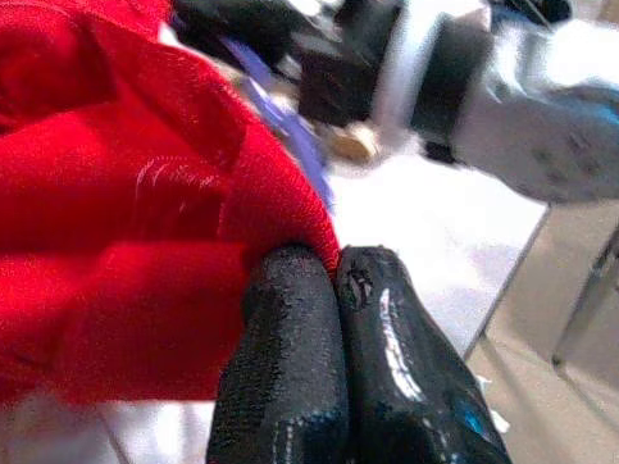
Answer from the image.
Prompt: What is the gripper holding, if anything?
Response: The gripper is pinching the edge of a red piece of fabric.

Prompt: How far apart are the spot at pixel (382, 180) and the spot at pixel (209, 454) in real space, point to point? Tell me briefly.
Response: That's roughly 372 millimetres.

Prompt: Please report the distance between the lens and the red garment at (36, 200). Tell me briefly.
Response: Roughly 120 millimetres from the viewpoint.

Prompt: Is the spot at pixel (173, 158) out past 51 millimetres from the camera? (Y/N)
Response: Y

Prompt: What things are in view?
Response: Red fabric, black gripper fingers, a white tabletop, a thin purple-blue object, and blurry silver and black machinery are in view.

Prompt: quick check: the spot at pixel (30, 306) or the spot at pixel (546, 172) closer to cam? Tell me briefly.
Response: It looks like the spot at pixel (30, 306) is nearer.

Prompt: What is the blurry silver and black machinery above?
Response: The white tabletop

